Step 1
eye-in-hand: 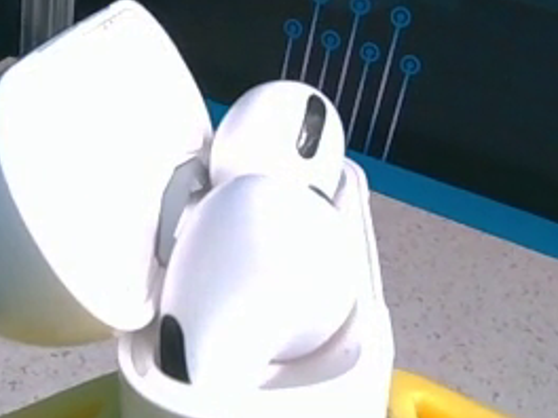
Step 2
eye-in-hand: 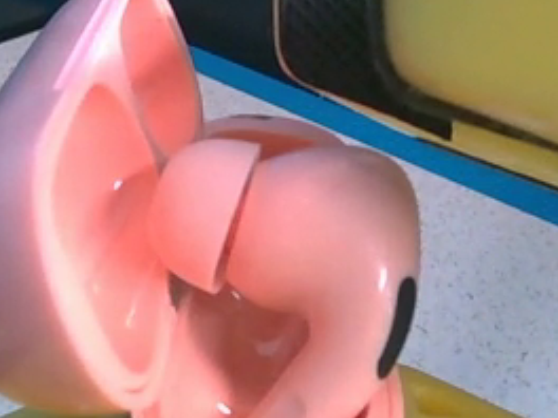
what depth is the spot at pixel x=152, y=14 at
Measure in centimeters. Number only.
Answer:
8.0
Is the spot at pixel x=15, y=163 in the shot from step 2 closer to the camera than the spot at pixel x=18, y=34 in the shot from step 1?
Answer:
yes
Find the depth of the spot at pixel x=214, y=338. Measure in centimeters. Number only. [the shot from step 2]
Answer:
7.9
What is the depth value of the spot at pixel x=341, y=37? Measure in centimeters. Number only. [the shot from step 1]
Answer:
71.5
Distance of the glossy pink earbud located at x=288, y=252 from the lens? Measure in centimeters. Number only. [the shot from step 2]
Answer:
7.2
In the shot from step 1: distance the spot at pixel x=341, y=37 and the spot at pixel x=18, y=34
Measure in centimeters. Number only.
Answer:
32.7
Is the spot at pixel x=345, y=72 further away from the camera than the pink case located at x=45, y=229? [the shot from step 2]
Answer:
yes
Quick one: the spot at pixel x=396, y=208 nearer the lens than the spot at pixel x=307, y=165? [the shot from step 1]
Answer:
no
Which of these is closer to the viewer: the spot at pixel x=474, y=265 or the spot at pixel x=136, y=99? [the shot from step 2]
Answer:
spot at pixel x=136, y=99
